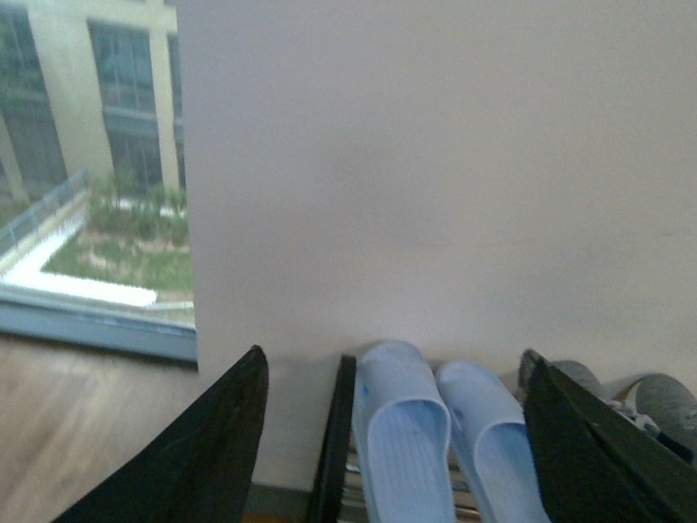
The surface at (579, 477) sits 3.0 inches from the camera.
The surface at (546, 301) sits 20.0 inches from the camera.
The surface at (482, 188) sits 17.0 inches from the camera.
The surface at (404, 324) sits 20.9 inches from the camera.
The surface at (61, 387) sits 42.0 inches from the camera.
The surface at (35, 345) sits 45.6 inches from the camera.
